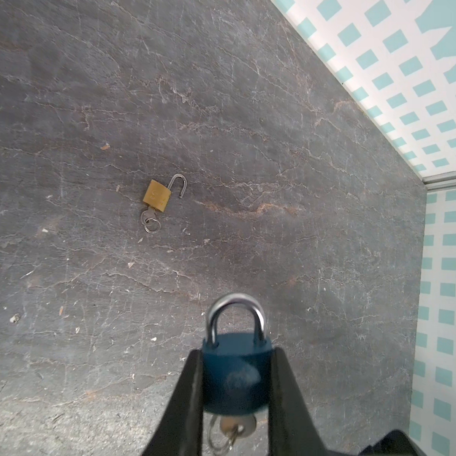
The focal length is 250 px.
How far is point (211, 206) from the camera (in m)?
0.314
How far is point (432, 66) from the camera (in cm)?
46.4
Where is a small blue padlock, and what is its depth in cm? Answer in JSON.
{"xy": [236, 353], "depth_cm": 8.4}
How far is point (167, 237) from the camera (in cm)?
28.0
